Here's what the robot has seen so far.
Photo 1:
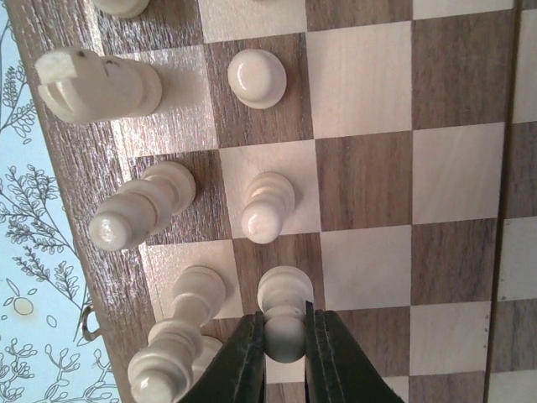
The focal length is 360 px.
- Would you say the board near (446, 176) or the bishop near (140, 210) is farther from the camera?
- The board is further away.
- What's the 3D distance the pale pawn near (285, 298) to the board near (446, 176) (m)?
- Looks like 0.064m.
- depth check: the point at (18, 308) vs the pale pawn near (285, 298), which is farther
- The point at (18, 308), by depth.
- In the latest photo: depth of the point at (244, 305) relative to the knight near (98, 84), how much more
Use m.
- Depth difference is 0.049m.
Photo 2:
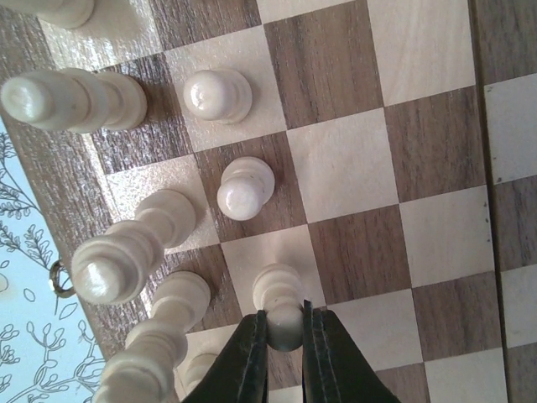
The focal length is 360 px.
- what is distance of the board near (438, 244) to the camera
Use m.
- 0.117m.
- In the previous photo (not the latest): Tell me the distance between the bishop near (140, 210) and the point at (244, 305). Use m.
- That's roughly 0.061m.
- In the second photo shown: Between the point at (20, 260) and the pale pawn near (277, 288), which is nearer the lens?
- The pale pawn near (277, 288) is closest.
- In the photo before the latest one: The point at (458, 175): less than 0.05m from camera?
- no
